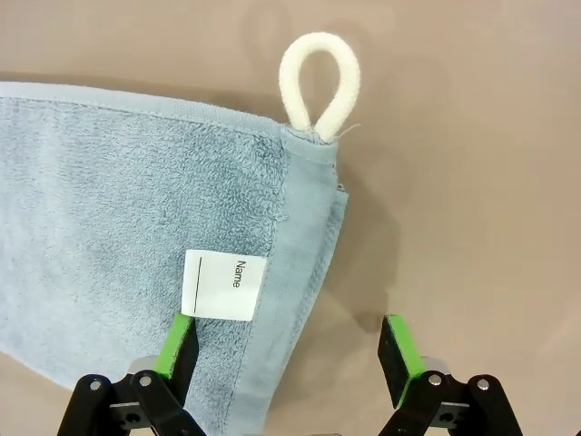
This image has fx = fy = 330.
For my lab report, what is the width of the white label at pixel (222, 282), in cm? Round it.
Just about 3cm.
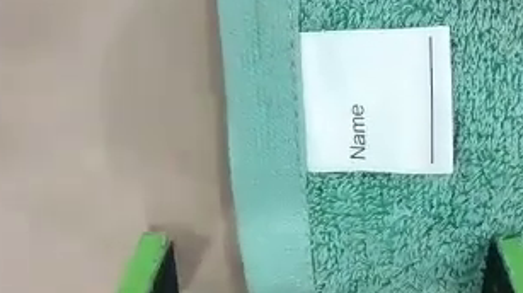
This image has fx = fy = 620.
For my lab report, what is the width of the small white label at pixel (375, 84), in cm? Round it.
Just about 3cm.
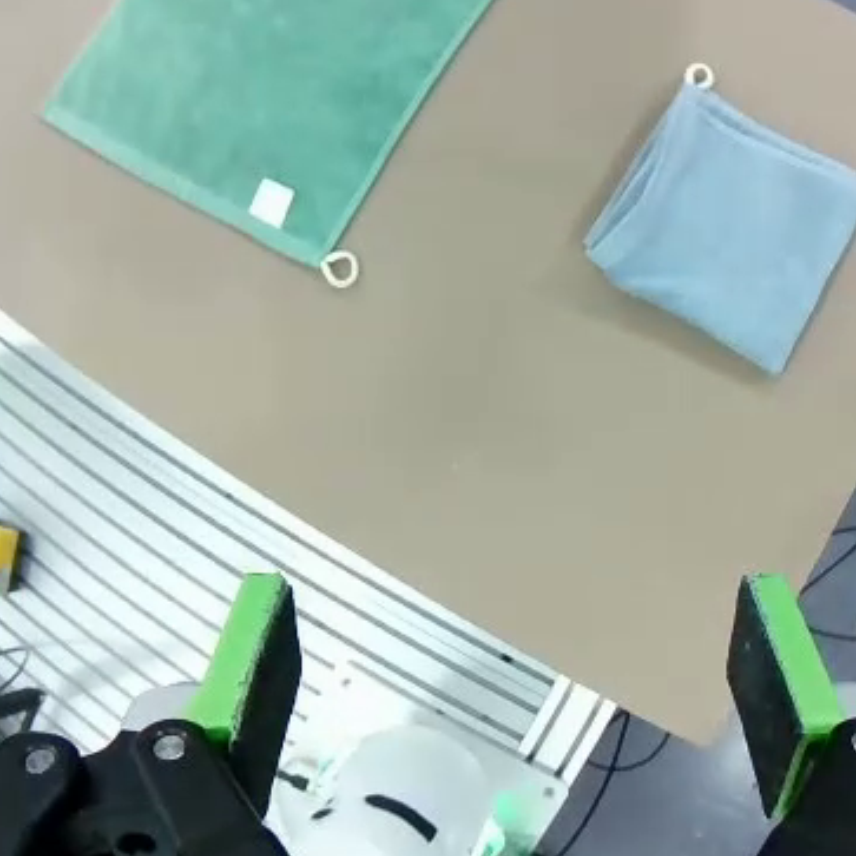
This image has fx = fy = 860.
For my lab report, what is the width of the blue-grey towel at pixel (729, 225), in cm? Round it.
Just about 17cm.
